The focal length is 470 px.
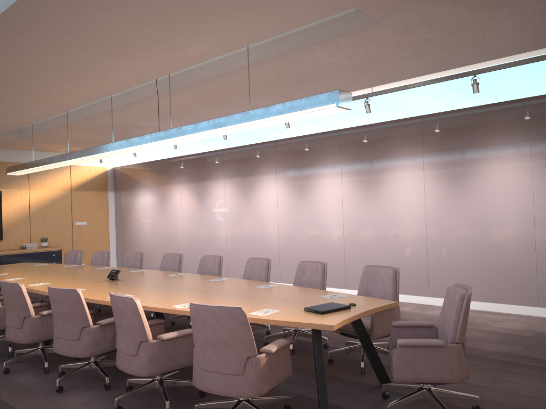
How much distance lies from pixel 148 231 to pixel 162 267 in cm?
513

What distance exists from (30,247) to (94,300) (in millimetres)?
7687

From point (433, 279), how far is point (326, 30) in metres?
4.75

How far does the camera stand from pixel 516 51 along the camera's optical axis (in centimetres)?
474

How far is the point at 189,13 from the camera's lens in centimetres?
356

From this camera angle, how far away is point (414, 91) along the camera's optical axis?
8.02 m

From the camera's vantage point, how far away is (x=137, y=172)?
12.9 metres

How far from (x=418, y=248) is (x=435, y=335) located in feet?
12.9

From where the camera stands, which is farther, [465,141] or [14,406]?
[465,141]

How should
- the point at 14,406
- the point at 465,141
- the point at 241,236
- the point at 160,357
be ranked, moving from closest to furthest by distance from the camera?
the point at 160,357 < the point at 14,406 < the point at 465,141 < the point at 241,236

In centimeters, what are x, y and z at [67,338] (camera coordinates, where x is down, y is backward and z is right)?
(122, -431, -187)

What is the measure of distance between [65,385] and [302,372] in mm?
2253

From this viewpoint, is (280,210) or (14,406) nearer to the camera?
(14,406)

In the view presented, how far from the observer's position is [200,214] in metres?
11.2

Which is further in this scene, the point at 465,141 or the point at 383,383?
the point at 465,141

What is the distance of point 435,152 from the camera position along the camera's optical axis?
293 inches

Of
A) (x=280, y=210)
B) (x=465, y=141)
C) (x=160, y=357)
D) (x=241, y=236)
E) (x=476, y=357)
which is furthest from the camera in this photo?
(x=241, y=236)

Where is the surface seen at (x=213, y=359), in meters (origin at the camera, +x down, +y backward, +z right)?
(1.08, -3.29, -0.42)

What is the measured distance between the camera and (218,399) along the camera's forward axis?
4002 millimetres

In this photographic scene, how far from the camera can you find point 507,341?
17.7 ft

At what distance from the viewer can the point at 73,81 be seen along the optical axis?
17.1 feet

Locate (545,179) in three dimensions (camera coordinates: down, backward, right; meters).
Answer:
(-0.35, -6.45, 3.72)

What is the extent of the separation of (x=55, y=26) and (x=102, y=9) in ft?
1.78
